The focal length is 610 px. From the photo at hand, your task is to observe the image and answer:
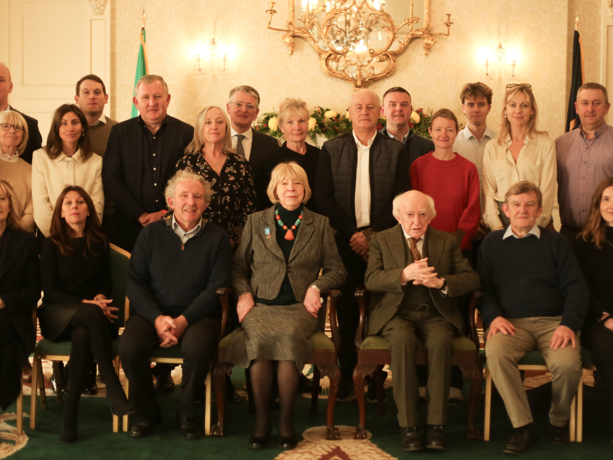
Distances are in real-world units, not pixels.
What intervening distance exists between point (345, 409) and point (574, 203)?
6.57 feet

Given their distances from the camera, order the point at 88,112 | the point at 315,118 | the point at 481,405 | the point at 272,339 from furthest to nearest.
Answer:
1. the point at 315,118
2. the point at 88,112
3. the point at 481,405
4. the point at 272,339

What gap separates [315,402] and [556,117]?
5626 millimetres

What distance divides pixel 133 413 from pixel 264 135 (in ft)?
7.22

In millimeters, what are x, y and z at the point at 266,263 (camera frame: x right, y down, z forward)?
(-230, 193, 3477)

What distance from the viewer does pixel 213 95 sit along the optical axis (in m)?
7.82

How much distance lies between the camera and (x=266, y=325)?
3.21 m

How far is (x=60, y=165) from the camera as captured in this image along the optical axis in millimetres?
3919

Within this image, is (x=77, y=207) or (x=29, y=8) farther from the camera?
(x=29, y=8)

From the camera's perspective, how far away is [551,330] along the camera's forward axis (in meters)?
3.21

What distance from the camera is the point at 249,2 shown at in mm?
7781

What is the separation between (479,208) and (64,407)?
8.70ft

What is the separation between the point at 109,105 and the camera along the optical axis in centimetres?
774

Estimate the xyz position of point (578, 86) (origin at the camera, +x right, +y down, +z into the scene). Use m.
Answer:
(3.29, -1.73, 7.27)

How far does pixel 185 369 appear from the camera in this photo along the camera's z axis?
320 centimetres

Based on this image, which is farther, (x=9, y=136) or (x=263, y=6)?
(x=263, y=6)

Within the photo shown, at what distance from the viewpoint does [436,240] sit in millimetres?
3415

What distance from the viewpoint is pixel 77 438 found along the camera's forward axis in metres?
3.17

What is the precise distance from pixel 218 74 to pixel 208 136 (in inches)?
167

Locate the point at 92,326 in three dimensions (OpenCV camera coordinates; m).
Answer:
(-1.14, 0.52, 3.26)

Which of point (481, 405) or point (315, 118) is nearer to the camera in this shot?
point (481, 405)

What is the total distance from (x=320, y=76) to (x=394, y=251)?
4.82m

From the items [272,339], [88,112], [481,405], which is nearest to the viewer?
[272,339]
